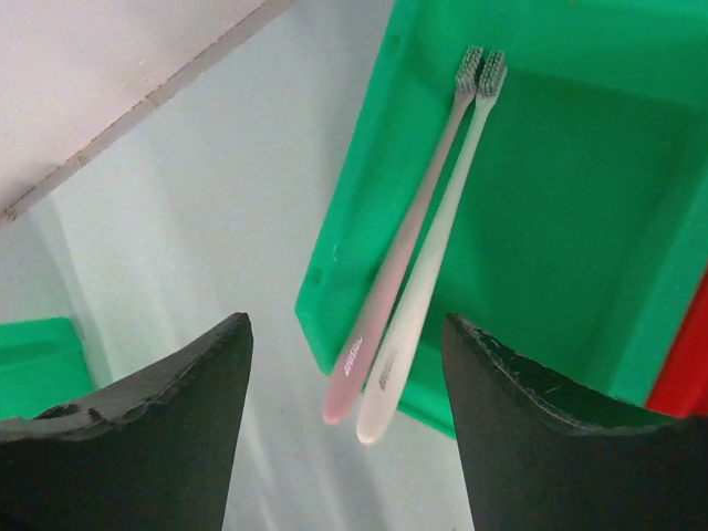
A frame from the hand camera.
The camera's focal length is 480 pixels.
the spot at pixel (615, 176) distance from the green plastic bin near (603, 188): 0.7 centimetres.
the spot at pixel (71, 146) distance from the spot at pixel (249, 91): 16.8 centimetres.
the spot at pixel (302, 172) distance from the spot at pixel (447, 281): 10.2 centimetres.
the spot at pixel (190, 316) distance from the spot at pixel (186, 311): 0.5 centimetres.
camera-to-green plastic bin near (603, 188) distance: 21.1 centimetres.
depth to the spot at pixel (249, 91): 28.4 centimetres.
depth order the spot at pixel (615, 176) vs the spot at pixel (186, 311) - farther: The spot at pixel (186, 311).
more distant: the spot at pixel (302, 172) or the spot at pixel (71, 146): The spot at pixel (71, 146).
